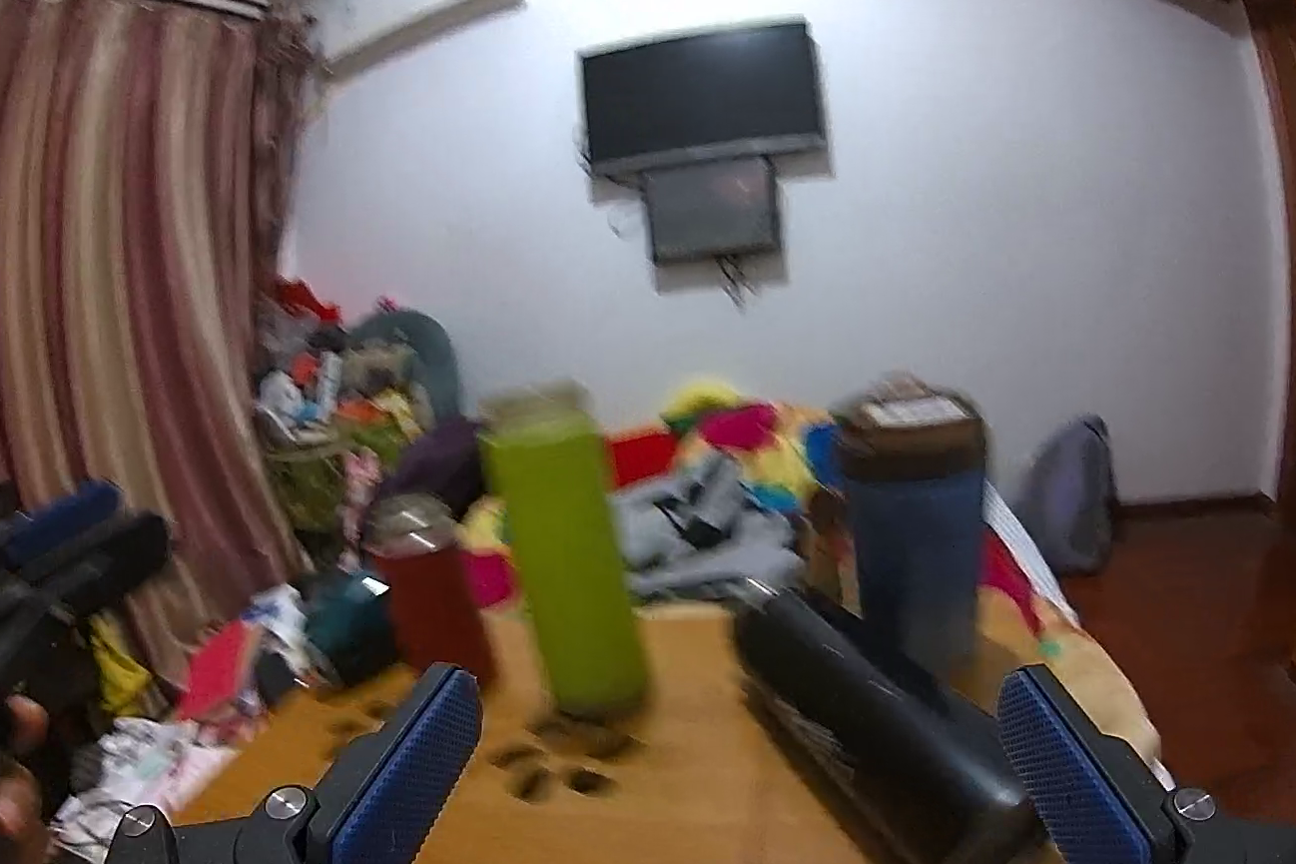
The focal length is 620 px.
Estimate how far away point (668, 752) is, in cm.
29.4
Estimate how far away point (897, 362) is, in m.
1.850
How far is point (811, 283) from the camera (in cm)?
180.3
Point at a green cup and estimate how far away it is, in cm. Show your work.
Position in the image: (569, 551)
Endpoints: (515, 569), (619, 546)
Span in pixels = √((619 − 515)² + (569 − 546)²) = 107 px
True span ≈ 5.7 cm
Depth = focal length × true span / span in pixels = 620 × 5.7 / 107 = 33.0 cm
